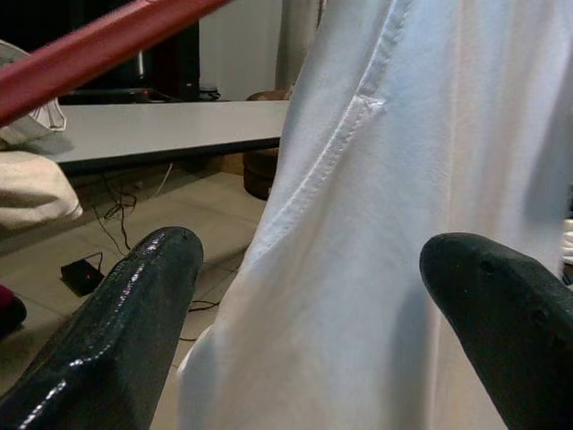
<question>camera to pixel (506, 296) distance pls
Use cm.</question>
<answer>7.1 cm or so.</answer>
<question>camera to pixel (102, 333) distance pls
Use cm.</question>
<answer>5.8 cm from the camera.</answer>
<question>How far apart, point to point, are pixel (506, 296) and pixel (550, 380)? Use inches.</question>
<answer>It comes to 0.6 in.</answer>
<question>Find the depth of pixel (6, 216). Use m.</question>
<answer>0.496 m from the camera.</answer>
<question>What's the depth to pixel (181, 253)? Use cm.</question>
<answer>It's 8.9 cm away.</answer>
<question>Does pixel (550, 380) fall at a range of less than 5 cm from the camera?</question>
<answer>Nope</answer>
